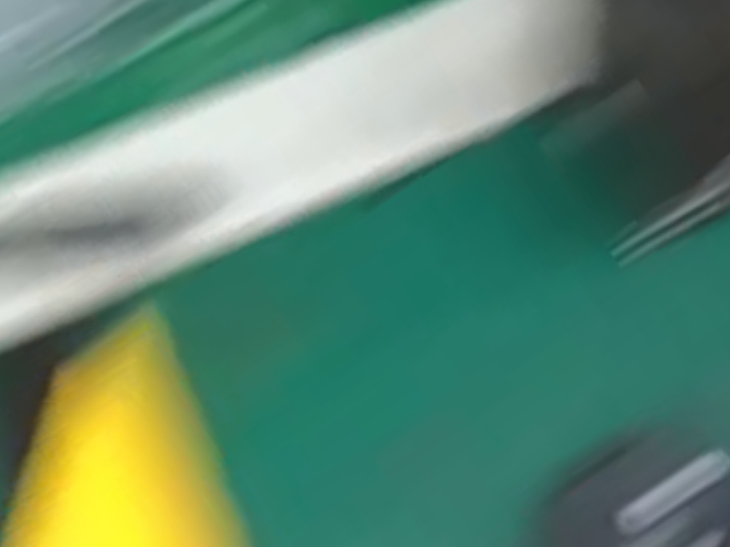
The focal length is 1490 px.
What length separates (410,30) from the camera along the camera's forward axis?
1.182 ft

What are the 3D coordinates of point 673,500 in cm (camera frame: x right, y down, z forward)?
(6.5, 4.7, 30.7)

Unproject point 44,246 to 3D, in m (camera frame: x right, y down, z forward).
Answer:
(-0.075, -0.006, 0.353)

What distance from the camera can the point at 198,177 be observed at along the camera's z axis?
357mm

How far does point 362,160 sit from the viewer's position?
1.179 ft

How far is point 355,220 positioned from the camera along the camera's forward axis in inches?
14.42

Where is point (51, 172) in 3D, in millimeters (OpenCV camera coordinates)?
(-75, -24, 365)

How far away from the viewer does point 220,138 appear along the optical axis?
360 millimetres

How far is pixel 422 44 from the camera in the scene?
0.36m

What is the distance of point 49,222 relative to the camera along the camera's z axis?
357 mm

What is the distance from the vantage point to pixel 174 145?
361 mm

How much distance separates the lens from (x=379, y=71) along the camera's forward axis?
1.184ft
